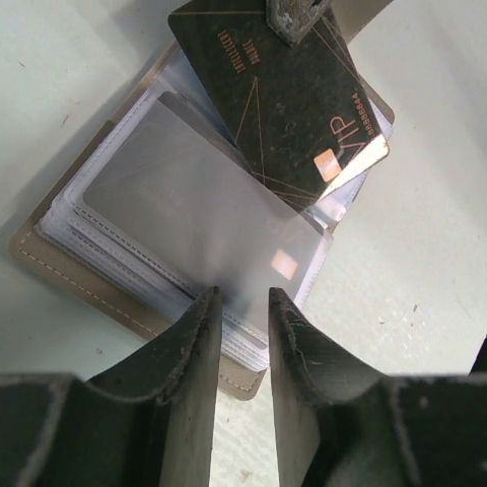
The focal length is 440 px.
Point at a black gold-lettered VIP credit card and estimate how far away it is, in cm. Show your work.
Pixel: (285, 91)
Edge pixels: (223, 118), (346, 49)
Span in pixels = sqrt((346 - 223)**2 + (118 - 49)**2) = 141 px
Actual span ~ 5.3 cm
Depth = focal length * actual span / span in pixels = 440 * 5.3 / 141 = 16.5 cm
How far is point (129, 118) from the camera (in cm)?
14.8
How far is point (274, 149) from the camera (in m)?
0.167
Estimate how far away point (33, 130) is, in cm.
14.6
